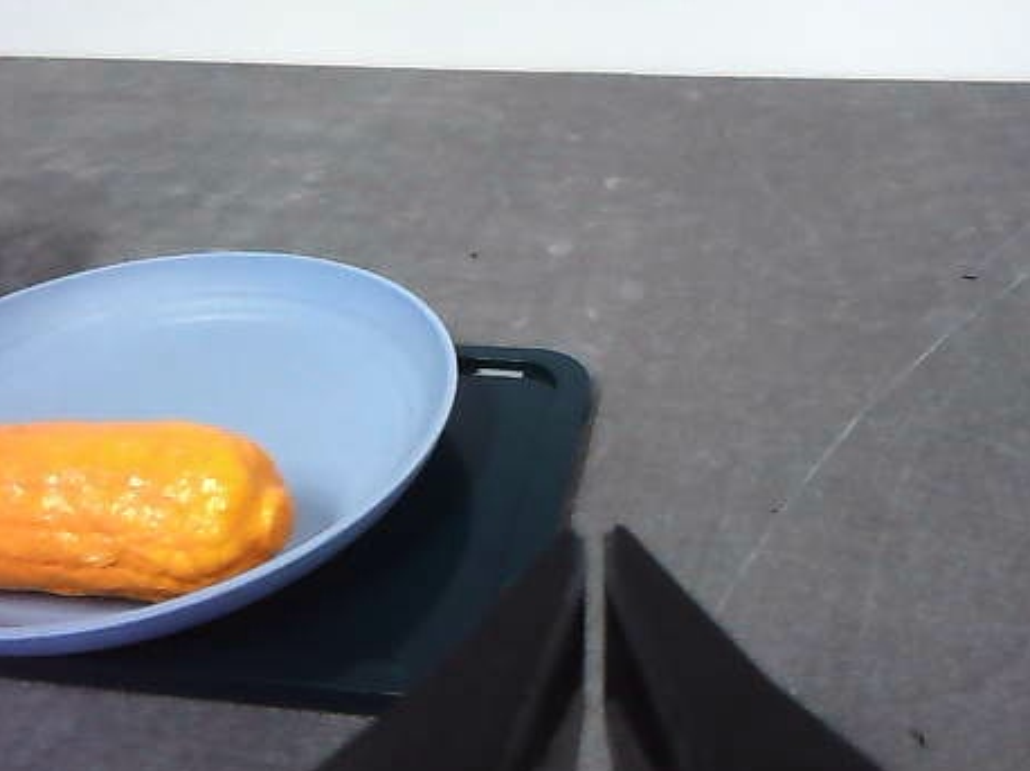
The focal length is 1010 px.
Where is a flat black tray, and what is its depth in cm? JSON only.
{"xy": [480, 495], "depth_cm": 32.6}
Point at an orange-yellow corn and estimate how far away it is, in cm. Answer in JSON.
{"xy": [66, 509], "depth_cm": 26.1}
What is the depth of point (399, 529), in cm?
31.2
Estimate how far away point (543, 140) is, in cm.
61.2
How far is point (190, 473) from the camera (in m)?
0.265
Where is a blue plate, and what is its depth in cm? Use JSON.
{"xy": [257, 342], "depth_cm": 38.6}
